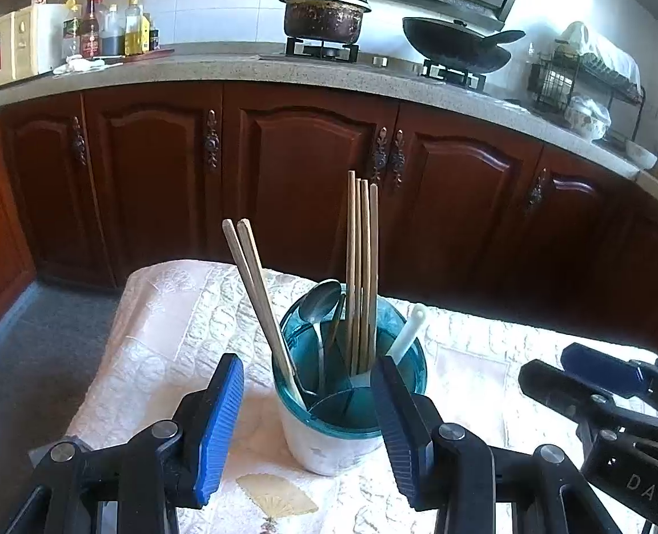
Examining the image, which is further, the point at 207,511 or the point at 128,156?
the point at 128,156

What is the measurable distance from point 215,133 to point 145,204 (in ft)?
0.98

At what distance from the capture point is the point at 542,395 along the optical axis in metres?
0.13

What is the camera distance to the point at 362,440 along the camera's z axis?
0.710 feet

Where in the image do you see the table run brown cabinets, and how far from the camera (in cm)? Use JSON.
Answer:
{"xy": [311, 183], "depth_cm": 84.2}

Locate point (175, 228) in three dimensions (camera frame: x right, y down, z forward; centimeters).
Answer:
(-42.6, -11.1, 91.4)

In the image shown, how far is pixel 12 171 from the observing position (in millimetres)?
762

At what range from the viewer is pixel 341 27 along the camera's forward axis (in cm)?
76.6

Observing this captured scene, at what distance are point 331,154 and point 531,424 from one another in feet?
2.24

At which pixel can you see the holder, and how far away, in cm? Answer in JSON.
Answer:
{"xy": [345, 405], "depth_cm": 25.9}

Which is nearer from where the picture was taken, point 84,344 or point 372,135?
point 372,135

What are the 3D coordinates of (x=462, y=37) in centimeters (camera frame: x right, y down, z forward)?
(35.7, -59.5, 72.6)

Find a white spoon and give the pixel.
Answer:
[408, 334]

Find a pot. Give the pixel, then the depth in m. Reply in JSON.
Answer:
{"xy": [323, 15], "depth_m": 0.732}

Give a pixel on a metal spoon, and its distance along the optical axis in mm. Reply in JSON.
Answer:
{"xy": [322, 308], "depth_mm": 287}

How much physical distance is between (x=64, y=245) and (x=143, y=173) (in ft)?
1.49

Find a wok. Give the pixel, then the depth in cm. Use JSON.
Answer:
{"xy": [456, 46], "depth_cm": 76.2}

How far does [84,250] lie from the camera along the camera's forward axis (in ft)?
3.13

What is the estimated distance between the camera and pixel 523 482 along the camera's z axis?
65mm

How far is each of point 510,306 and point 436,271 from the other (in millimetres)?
320

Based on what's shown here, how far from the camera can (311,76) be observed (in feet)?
2.21

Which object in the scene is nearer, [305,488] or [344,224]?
[305,488]

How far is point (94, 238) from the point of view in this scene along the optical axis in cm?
92.3
